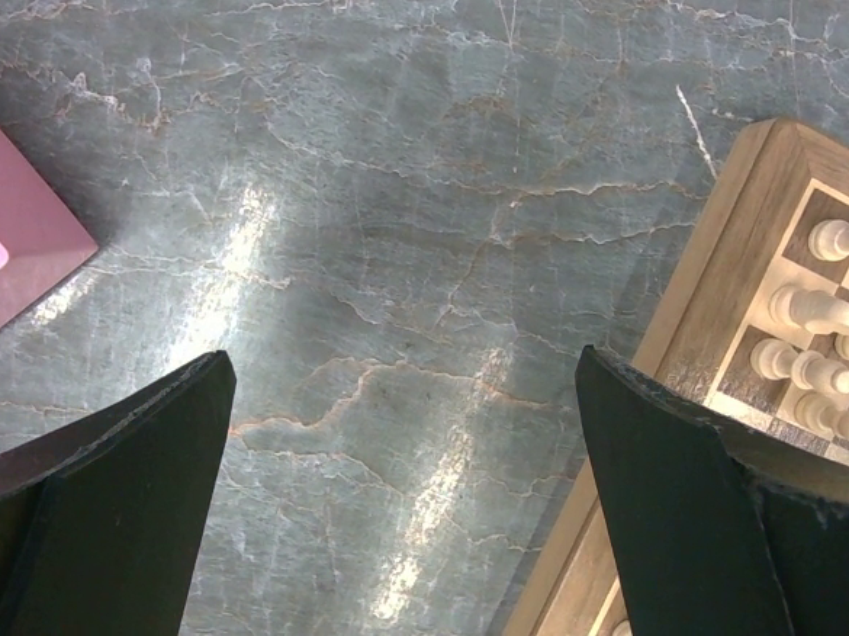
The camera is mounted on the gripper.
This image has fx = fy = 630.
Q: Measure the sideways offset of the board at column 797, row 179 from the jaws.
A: Right by 0.159m
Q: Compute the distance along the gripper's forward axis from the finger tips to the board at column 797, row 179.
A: Approximately 0.114m
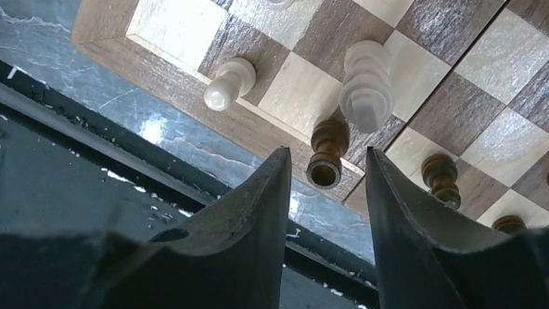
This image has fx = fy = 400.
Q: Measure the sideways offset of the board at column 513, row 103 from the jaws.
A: Right by 0.077m
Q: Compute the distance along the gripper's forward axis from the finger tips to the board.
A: Approximately 0.026m
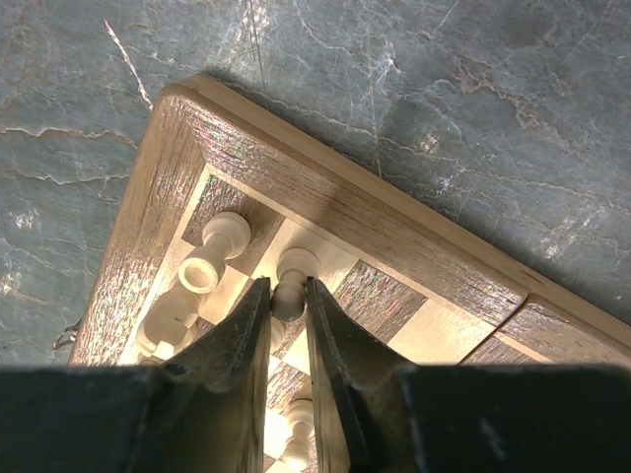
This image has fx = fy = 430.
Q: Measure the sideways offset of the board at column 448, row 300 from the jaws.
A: Right by 0.058m
